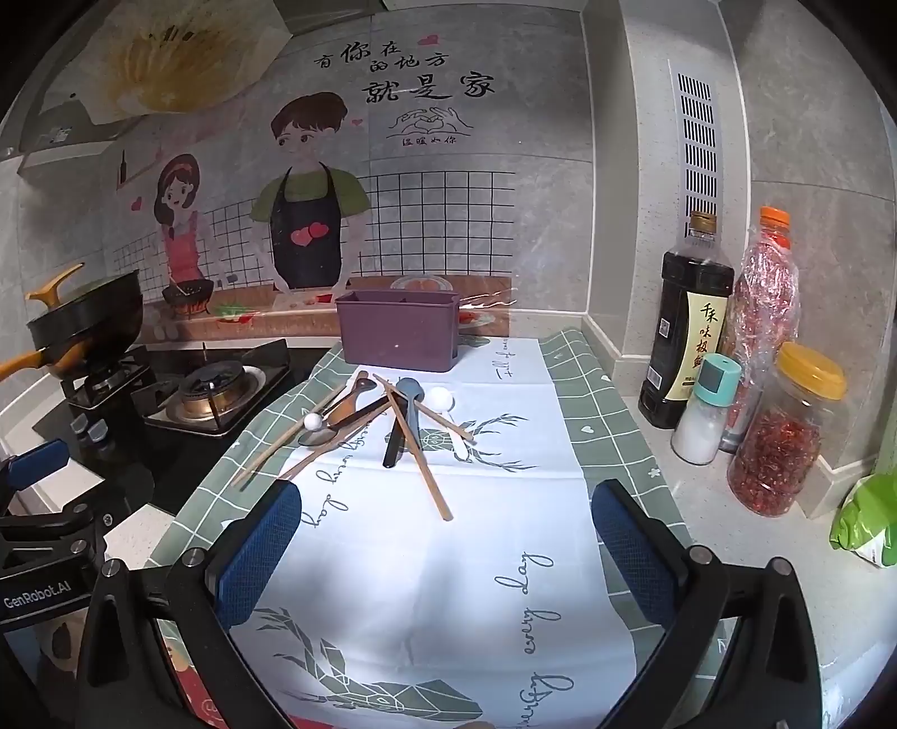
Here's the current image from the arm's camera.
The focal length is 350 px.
The estimated depth of the white spoon located at column 440, row 400 from the camera is 44.3 cm.
To fit around the purple holder box, the fingers should spread 18.3 cm.
Of the dark sauce bottle and the blue spoon located at column 407, row 390, the one with the larger depth is the blue spoon.
Taking depth into account, the metal spoon located at column 317, row 438 and the utensils located at column 394, row 445 are 8.8 cm apart.
